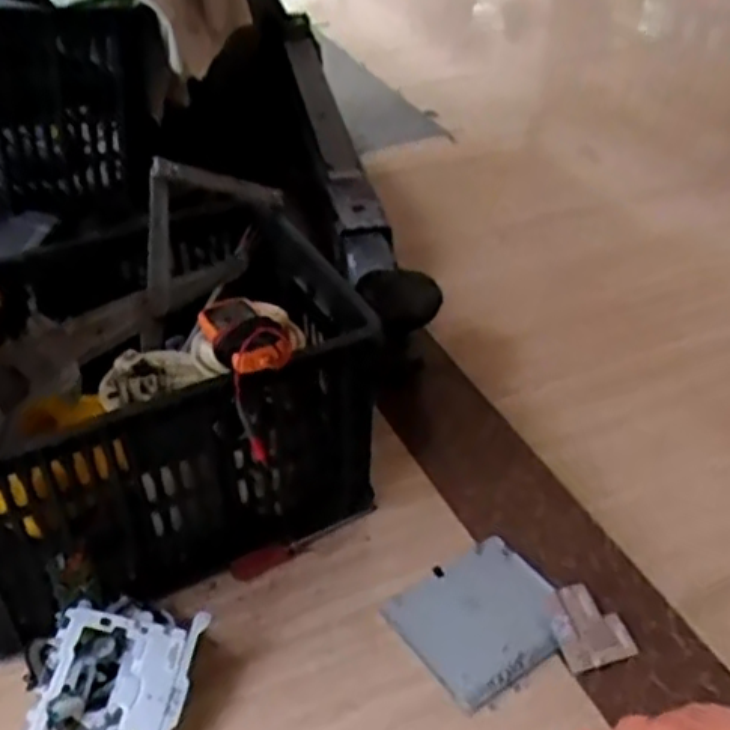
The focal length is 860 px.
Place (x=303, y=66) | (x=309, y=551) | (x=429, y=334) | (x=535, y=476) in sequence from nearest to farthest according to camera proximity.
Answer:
1. (x=309, y=551)
2. (x=535, y=476)
3. (x=429, y=334)
4. (x=303, y=66)

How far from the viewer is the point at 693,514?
1132 mm

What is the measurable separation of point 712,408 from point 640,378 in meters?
0.111

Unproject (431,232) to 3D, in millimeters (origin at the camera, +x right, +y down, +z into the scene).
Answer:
(132, -263, 1720)

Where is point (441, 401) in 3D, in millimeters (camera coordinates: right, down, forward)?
(109, 51, 1232)

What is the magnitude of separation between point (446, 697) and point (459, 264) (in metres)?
0.988

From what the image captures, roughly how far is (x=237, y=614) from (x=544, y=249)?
0.907 metres

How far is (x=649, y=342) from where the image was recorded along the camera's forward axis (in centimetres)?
138.9

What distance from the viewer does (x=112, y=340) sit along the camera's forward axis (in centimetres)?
93.0

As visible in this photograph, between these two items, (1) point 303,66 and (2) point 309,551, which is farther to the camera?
(1) point 303,66

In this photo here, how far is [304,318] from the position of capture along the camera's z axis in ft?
3.529

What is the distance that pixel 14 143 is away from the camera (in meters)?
1.116

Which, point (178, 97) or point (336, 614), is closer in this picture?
point (336, 614)

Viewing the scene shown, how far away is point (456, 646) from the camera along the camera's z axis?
93.5 centimetres

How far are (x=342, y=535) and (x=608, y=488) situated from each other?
1.207 feet

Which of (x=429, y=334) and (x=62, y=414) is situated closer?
(x=62, y=414)

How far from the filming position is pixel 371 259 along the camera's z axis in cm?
136.5

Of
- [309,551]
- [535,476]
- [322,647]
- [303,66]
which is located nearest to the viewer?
[322,647]

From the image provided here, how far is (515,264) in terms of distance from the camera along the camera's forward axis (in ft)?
5.291

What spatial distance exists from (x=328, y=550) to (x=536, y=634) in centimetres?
25.9

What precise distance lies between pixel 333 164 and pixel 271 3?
0.544m

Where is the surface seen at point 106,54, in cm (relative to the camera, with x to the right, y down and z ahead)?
(-32.6, -39.1, 108.5)

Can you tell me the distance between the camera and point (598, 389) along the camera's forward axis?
130.5 cm
